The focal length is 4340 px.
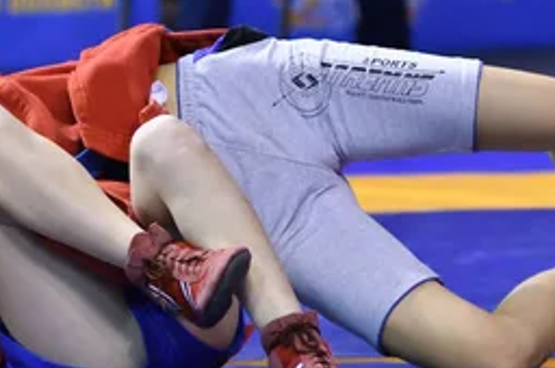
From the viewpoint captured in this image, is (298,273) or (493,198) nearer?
(298,273)

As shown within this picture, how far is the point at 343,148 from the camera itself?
6.68m

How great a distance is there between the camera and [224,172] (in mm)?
6228

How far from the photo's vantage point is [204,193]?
20.1ft

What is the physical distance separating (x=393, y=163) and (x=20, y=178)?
17.3 feet

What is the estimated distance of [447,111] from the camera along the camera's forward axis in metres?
6.52

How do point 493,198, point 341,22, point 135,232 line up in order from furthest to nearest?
point 341,22 > point 493,198 > point 135,232

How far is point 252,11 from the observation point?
51.9 ft

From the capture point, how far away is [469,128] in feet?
21.4

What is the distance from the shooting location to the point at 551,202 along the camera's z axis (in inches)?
380

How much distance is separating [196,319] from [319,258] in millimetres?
591

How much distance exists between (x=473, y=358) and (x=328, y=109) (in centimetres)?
54

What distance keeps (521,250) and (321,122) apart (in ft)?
6.17

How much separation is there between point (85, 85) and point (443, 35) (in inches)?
383

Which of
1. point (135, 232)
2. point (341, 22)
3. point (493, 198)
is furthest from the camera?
point (341, 22)

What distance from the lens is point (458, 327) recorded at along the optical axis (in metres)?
6.34

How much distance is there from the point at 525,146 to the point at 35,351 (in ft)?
2.80

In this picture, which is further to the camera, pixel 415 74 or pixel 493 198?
pixel 493 198

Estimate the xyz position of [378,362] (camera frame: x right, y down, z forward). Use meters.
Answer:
(0.16, 0.28, 6.87)

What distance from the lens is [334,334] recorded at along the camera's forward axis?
24.3 feet

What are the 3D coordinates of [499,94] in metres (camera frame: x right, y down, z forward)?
(0.33, -0.14, 6.54)

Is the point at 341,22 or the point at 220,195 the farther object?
the point at 341,22

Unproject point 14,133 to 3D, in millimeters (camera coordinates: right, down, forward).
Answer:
(-376, -73, 6188)
